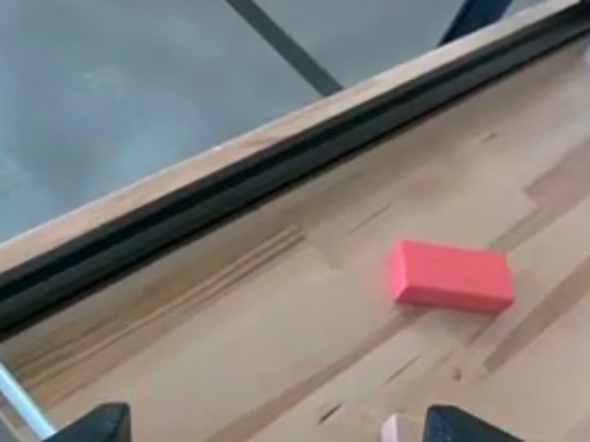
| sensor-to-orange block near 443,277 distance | 354 millimeters |
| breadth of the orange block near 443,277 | 32 millimeters |
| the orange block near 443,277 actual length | 66 millimeters |
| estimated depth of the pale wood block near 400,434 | 310 millimeters |
